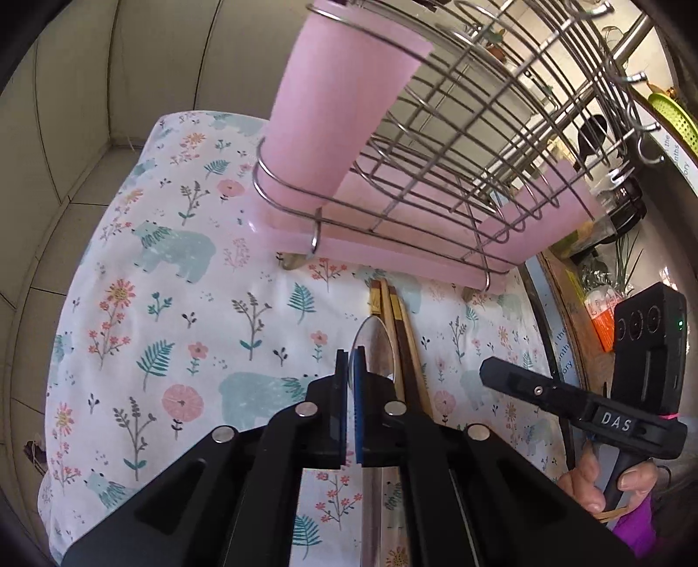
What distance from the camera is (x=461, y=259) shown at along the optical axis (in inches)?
8.51

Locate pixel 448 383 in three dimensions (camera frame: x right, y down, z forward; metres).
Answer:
(0.079, 0.077, 0.195)

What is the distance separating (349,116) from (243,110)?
828mm

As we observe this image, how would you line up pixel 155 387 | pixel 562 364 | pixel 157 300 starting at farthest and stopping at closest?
pixel 562 364 → pixel 157 300 → pixel 155 387

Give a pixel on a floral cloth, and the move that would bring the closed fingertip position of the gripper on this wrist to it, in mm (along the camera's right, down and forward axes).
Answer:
[152,305], offset (-116, -24, -4)

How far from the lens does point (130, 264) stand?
0.128 m

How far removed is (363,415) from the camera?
0.257 feet

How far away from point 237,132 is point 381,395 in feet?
0.870

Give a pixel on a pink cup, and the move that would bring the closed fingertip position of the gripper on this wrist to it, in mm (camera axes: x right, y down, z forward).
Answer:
(336,99), offset (-6, -115, -36)

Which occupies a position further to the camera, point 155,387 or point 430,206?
point 430,206

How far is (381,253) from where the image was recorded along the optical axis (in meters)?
0.187

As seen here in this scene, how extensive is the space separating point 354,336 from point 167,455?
0.140m

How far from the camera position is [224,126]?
0.215 m

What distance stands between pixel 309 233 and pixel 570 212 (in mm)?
207

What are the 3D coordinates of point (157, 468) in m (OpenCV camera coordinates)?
(-0.097, 0.092, 0.085)

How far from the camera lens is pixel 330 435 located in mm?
70

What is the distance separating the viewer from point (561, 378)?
32.5 cm

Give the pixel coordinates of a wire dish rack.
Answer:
(458,144)

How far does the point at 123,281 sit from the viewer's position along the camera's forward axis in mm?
122

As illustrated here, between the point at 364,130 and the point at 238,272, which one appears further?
the point at 238,272
